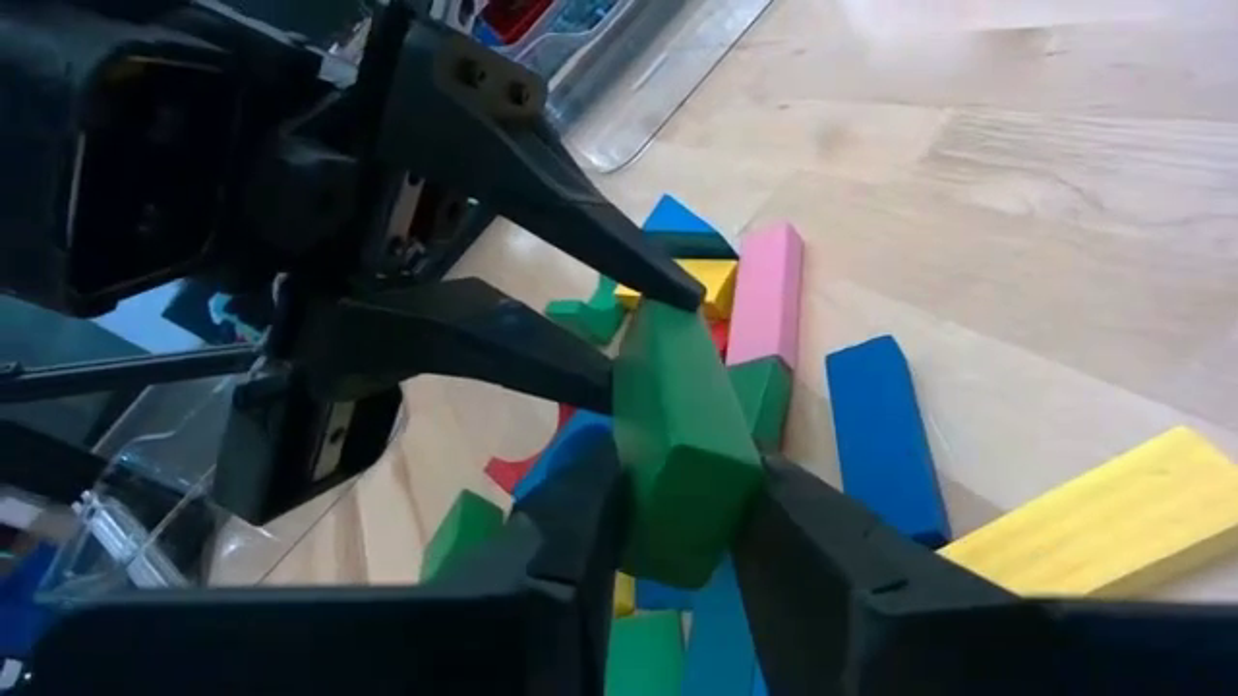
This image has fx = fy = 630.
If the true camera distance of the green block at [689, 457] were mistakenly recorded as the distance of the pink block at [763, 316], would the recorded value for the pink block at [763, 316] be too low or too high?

Too low

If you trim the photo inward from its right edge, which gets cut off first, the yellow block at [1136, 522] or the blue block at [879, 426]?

The yellow block

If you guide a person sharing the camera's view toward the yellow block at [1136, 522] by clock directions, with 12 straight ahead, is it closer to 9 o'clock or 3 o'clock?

3 o'clock

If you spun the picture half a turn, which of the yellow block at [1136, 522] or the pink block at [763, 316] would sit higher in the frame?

The yellow block

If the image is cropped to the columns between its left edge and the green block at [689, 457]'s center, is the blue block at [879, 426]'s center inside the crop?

No

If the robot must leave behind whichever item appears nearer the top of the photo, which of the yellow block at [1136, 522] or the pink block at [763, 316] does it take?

The yellow block

